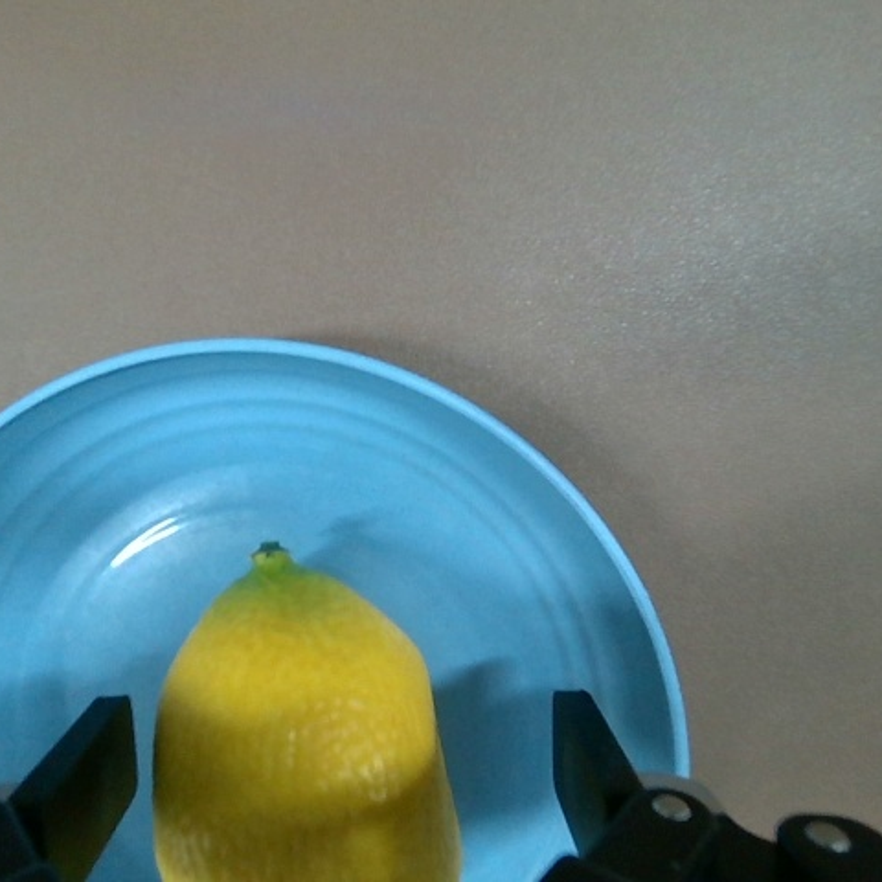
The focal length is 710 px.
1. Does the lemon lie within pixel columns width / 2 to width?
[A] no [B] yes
A
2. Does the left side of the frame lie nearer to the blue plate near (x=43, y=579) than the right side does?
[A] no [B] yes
B
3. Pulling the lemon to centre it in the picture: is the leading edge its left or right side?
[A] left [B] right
B
